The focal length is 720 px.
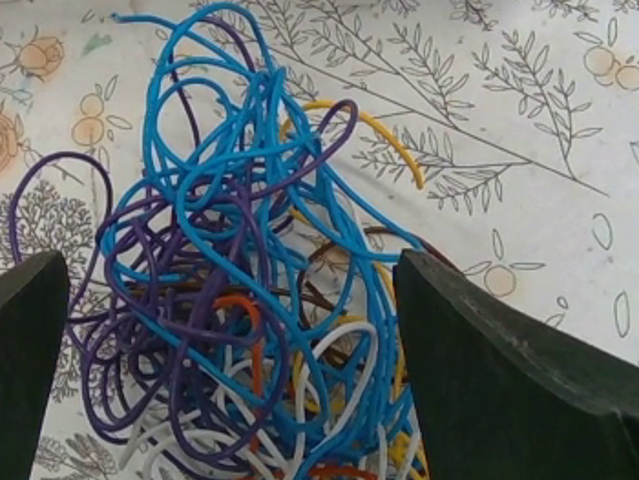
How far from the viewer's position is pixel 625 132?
0.229 m

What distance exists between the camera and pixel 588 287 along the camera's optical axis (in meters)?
0.224

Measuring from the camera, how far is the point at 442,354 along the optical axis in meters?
0.122

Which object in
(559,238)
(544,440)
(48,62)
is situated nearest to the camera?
(544,440)

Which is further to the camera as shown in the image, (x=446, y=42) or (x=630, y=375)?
(x=446, y=42)

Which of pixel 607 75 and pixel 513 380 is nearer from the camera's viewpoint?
pixel 513 380

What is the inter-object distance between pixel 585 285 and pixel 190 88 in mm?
144

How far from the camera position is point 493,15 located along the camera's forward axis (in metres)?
0.240

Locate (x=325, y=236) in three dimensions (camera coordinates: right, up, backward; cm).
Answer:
(0.2, 0.1, -22.6)

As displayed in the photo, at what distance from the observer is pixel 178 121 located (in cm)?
24.9

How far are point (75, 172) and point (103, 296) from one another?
4.7 centimetres

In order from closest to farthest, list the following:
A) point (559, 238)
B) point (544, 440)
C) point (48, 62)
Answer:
point (544, 440) → point (559, 238) → point (48, 62)

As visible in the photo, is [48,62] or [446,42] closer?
[446,42]

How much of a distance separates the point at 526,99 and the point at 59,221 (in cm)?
16.5

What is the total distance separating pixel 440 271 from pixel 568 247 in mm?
107

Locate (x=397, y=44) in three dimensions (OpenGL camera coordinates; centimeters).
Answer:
(2.6, 6.6, -24.3)

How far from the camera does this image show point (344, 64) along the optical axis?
0.245m

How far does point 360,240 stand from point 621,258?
0.077 metres

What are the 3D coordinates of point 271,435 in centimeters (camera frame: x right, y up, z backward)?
(-1.3, -5.1, -19.3)

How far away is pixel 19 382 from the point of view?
115 mm

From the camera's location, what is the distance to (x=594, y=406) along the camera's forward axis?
7.7cm

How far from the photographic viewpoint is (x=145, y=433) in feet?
0.695

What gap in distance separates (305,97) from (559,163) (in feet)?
0.275
